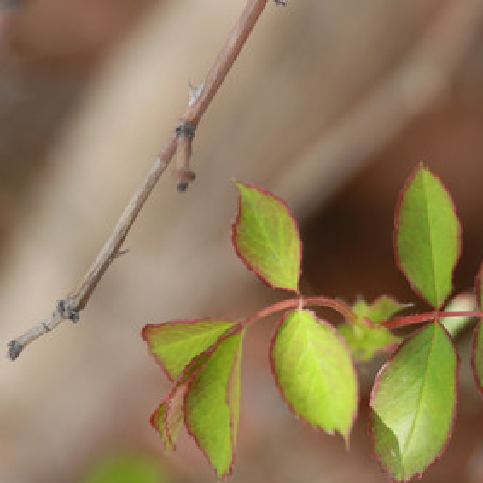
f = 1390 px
Prompt: How far does the green leaflet near <415, 403> extend at its longest?
Response: approximately 20mm

Prompt: Please work out how wide the green leaflet near <415, 403> is.
Response: approximately 10mm

Prompt: what is distance of the green leaflet near <415, 403> to the camera
Response: approximately 169mm

